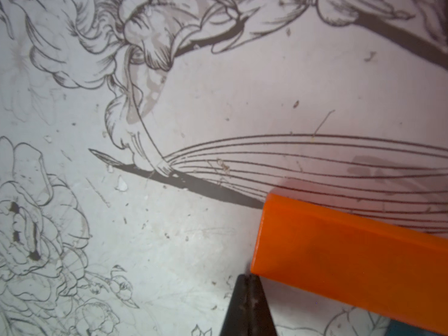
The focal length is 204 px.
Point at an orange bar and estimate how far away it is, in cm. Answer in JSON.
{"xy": [386, 275], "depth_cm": 7.3}
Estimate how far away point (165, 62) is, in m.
0.092
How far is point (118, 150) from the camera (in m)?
0.102
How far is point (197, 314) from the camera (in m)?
0.106
